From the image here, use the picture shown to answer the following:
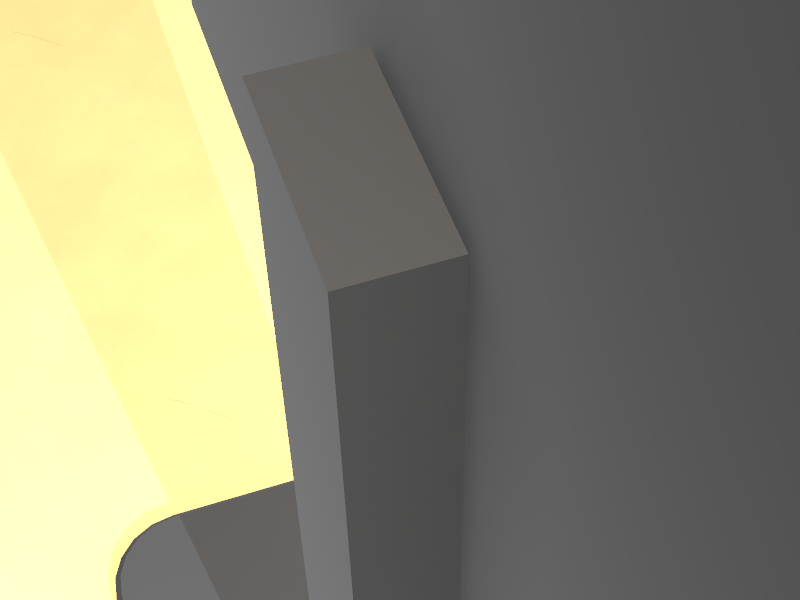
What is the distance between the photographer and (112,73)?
0.707 metres

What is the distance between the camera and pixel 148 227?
25.62 inches

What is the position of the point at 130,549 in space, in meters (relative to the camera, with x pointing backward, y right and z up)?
(-0.546, -0.092, -0.085)

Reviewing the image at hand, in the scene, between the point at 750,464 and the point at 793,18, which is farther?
the point at 750,464

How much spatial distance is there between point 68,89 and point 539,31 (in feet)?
1.712

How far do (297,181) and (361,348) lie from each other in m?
0.032

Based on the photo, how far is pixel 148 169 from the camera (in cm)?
67.1

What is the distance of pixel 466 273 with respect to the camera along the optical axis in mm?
276

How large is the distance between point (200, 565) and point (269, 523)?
1.09 inches

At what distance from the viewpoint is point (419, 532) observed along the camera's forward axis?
1.111 feet

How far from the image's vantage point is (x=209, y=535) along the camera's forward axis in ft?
1.802

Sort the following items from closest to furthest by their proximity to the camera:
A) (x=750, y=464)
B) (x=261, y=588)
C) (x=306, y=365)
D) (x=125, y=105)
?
(x=750, y=464) < (x=306, y=365) < (x=261, y=588) < (x=125, y=105)

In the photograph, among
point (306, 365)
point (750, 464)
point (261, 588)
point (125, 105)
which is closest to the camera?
point (750, 464)

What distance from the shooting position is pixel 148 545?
1.795 feet

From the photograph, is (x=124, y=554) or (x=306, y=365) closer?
(x=306, y=365)

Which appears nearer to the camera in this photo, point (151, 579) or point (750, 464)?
point (750, 464)

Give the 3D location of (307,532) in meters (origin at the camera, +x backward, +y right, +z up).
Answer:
(-0.412, -0.024, -0.060)

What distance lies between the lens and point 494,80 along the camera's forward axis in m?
0.235

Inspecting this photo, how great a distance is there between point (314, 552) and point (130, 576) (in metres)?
0.151

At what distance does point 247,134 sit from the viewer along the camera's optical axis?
532 mm

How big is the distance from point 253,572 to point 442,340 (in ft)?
0.889

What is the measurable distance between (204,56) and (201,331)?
154mm

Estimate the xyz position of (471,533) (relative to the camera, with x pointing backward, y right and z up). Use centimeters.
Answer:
(-34.2, 1.5, -5.0)
